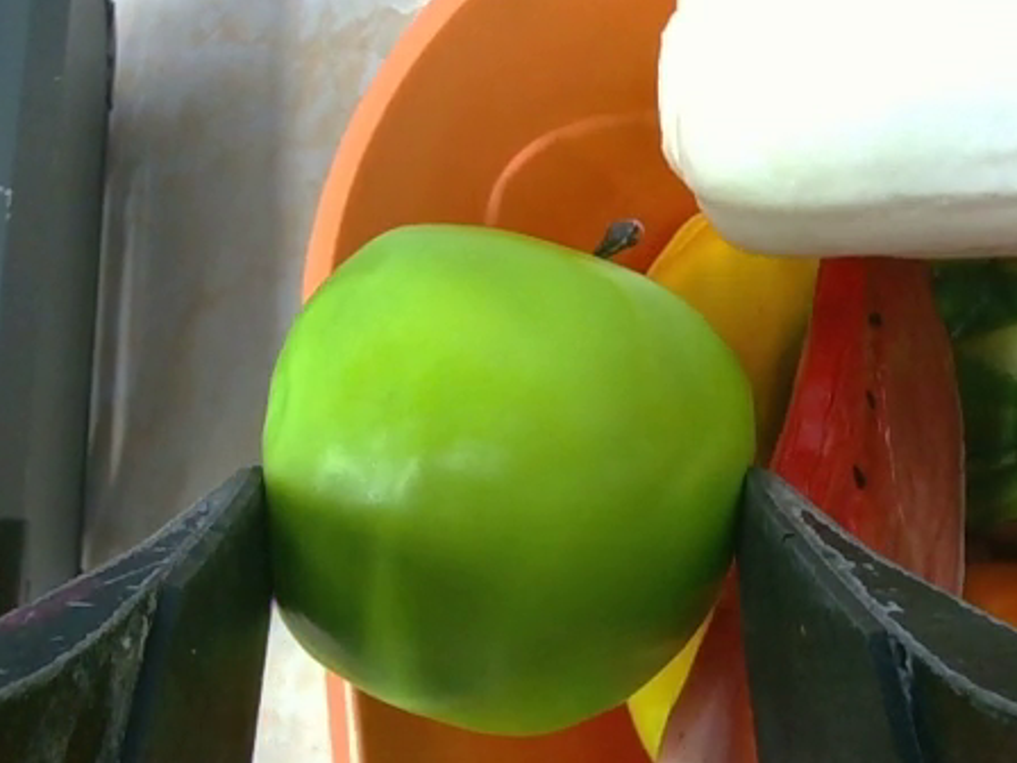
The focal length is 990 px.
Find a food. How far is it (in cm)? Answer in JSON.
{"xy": [509, 446], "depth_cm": 11.9}
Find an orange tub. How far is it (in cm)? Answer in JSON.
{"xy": [502, 135], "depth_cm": 22.4}
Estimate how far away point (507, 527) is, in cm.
11.9
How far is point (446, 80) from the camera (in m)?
0.20
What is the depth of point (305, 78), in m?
0.47
